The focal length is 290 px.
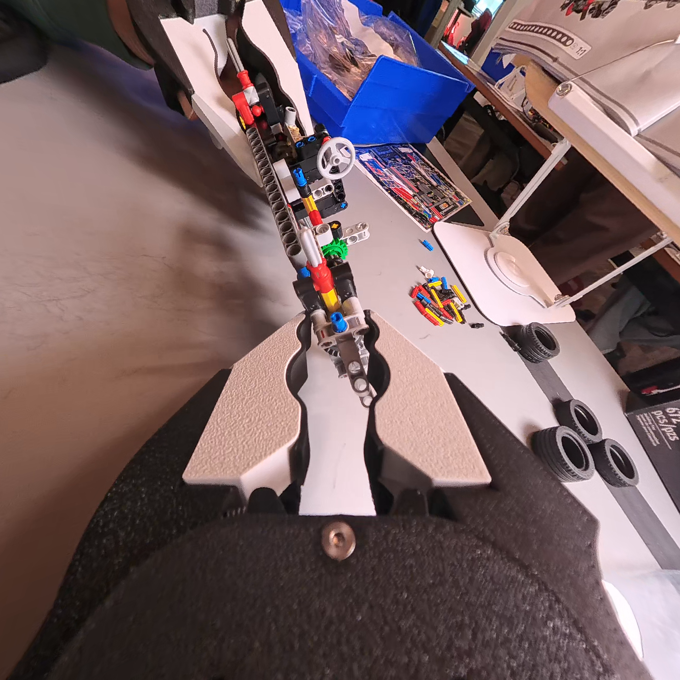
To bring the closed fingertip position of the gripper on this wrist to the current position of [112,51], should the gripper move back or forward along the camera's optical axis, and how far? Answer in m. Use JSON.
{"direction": "forward", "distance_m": 0.086}

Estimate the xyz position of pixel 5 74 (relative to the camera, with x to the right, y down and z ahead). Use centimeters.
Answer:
(-24.5, -19.4, 20.9)

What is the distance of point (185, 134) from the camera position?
0.878 ft

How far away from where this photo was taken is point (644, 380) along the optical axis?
952 mm

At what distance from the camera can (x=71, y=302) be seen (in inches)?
6.19

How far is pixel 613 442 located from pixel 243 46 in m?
0.466

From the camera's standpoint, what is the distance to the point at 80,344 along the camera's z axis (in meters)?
0.149

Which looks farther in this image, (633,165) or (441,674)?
(633,165)

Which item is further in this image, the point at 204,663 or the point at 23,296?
the point at 23,296

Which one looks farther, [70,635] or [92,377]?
[92,377]

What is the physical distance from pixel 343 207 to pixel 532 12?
38.5 cm

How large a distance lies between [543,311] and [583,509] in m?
0.245

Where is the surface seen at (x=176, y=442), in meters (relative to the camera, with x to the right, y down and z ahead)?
(-0.040, 0.025, 0.070)

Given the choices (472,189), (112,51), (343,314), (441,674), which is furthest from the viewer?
(472,189)

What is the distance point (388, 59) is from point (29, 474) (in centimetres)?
45.0

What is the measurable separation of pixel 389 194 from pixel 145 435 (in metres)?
0.373

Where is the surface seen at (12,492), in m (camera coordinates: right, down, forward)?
(-0.131, 0.061, 0.114)

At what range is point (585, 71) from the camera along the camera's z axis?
0.890ft

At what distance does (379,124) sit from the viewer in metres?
0.404

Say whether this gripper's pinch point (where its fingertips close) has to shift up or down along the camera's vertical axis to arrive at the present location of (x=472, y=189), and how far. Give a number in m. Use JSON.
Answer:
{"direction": "up", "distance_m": 0.265}

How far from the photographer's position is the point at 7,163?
0.181 m

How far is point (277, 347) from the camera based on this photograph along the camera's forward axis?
105 mm

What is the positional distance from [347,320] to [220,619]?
0.099 m

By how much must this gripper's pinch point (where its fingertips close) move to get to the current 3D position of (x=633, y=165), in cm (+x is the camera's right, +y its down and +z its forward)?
(25.5, -13.7, 9.5)

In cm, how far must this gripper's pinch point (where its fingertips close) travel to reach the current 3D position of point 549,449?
22.0

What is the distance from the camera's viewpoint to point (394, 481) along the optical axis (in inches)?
2.83

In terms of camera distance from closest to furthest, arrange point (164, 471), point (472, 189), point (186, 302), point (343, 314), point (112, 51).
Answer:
point (164, 471) → point (343, 314) → point (186, 302) → point (112, 51) → point (472, 189)
